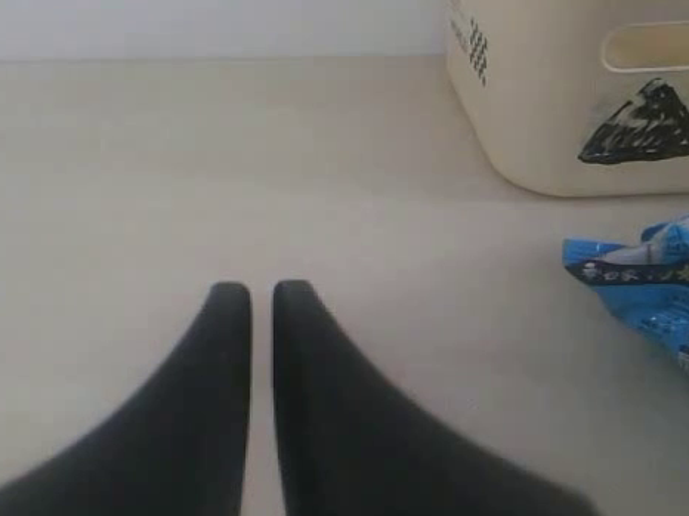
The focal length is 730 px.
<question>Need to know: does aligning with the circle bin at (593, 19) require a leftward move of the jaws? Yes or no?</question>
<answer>no</answer>
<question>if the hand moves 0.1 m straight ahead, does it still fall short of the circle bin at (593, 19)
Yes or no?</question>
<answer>yes</answer>
